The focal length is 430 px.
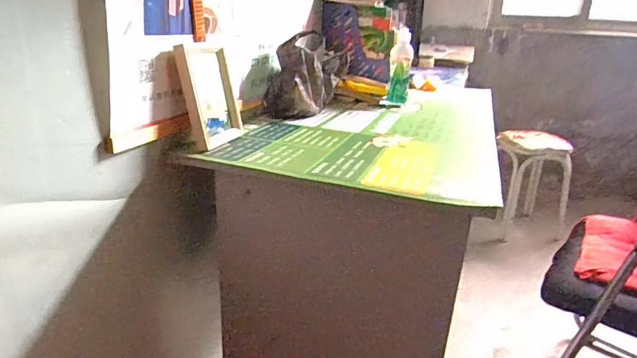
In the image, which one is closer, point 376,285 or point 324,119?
point 376,285

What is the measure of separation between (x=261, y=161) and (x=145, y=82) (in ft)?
0.762

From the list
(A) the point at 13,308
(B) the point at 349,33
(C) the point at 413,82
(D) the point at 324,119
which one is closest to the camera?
(A) the point at 13,308

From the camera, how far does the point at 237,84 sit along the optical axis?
3.078 feet

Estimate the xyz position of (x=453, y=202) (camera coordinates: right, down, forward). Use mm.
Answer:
(205, 35, 651)

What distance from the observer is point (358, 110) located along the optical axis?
118.2cm

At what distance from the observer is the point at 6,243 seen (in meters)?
0.549

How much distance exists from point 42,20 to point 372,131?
674mm

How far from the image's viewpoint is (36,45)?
21.27 inches

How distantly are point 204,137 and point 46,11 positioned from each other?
1.011ft

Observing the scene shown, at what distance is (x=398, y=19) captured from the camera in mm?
1462

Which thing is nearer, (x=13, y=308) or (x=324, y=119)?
(x=13, y=308)

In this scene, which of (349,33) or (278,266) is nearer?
(278,266)

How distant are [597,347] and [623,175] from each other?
89.7 cm

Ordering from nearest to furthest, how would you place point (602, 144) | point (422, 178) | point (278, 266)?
1. point (422, 178)
2. point (278, 266)
3. point (602, 144)

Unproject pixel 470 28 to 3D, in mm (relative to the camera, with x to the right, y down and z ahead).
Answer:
(748, -743, 2107)

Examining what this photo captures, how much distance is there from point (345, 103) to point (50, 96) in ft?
2.630

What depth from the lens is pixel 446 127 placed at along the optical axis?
1.063 metres

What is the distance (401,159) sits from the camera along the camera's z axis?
817 mm

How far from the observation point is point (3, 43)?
0.504m

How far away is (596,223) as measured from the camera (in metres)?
1.161

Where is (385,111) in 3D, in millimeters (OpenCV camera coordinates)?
(190, -193, 1217)

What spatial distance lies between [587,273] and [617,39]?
1246mm
